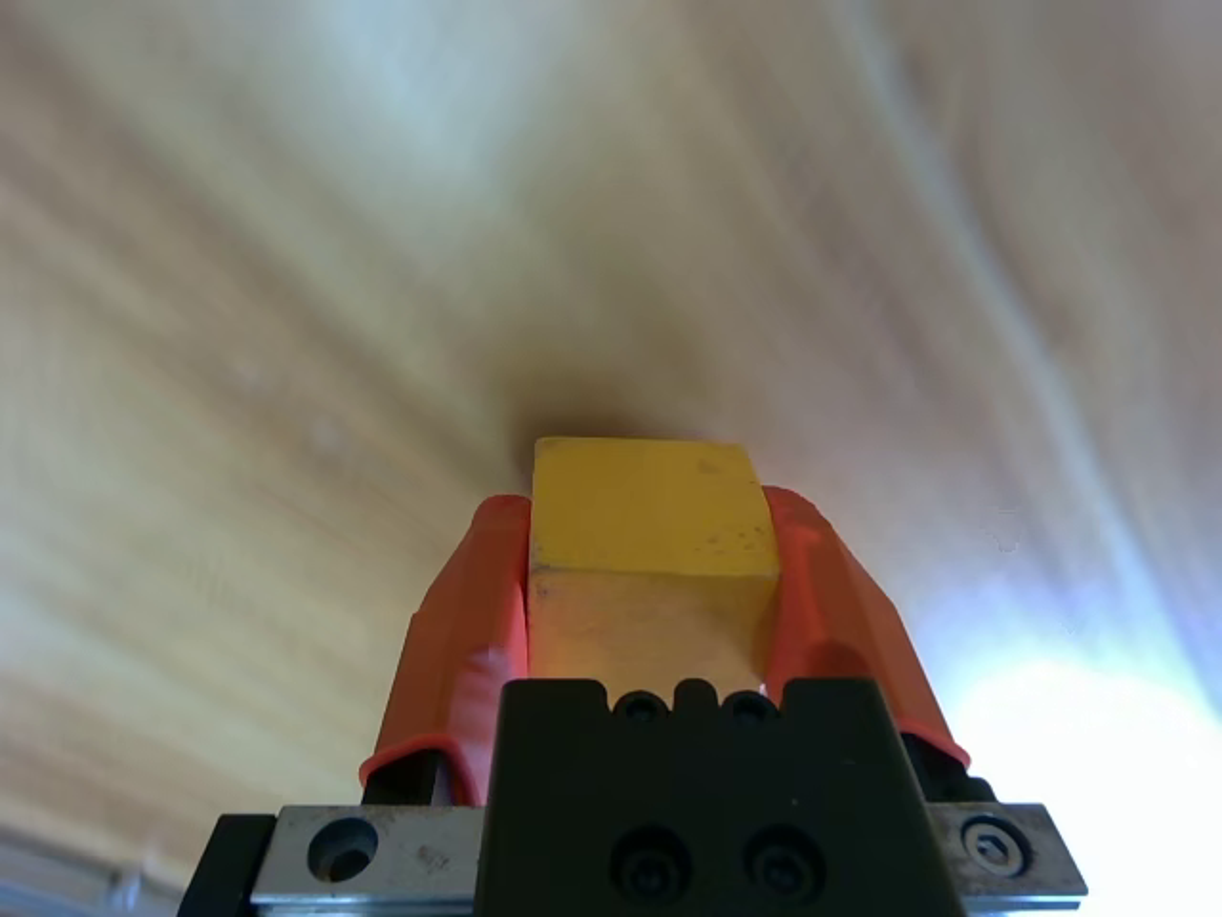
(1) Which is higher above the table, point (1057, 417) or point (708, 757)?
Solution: point (708, 757)
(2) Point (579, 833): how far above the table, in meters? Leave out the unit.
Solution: 0.088
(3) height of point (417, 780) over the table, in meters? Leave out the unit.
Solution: 0.074
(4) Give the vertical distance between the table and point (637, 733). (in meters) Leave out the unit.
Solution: 0.076
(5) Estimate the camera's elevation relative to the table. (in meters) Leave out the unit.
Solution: 0.121
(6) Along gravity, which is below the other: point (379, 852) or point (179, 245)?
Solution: point (179, 245)
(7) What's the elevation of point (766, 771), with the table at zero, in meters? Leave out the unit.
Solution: 0.081
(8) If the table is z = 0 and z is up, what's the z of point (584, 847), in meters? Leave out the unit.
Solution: 0.089
